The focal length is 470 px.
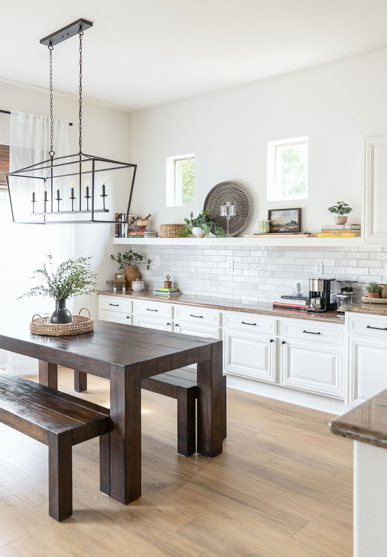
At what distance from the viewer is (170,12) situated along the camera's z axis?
3262 millimetres

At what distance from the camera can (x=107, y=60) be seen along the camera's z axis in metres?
4.18

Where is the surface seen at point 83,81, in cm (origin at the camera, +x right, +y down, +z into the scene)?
(-110, -199, 477)

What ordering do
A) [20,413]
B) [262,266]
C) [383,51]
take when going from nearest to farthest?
[20,413], [383,51], [262,266]

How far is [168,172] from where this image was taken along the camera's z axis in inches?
222

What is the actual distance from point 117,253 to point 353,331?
3271 mm

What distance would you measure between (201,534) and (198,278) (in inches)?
131

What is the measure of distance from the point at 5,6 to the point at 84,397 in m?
3.18

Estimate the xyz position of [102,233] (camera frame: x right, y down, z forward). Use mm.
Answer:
(-1110, -548, 5777)

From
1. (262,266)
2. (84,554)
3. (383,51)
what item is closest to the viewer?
(84,554)

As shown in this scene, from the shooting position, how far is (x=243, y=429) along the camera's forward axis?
12.0 ft

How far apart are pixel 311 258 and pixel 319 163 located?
0.88 m

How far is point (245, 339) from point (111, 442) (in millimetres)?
2039

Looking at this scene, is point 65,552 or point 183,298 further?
point 183,298

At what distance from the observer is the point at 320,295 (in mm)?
4234

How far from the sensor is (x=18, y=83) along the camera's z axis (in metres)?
4.83

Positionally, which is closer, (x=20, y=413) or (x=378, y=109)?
(x=20, y=413)

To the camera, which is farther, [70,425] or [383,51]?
[383,51]

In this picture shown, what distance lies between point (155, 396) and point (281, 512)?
6.95 feet

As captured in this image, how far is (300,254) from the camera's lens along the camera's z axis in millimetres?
4605

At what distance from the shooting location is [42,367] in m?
4.18

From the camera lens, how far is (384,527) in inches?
51.9

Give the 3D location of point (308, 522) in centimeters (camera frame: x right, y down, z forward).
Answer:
(59, 125, 244)
